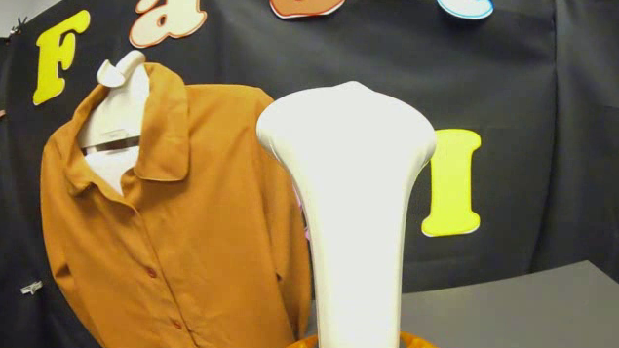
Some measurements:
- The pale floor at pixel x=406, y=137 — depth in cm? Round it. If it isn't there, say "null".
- null
- Would you say the surface at x=615, y=273 is behind the surface at x=551, y=264, depth-wise, from the camera's view? (yes/no)
- No.
- Tell me how far it is between the surface at x=351, y=229 and the surface at x=476, y=59. (Unit: cm) Round it.
- 80cm.
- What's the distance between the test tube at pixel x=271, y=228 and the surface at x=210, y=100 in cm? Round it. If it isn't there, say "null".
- null
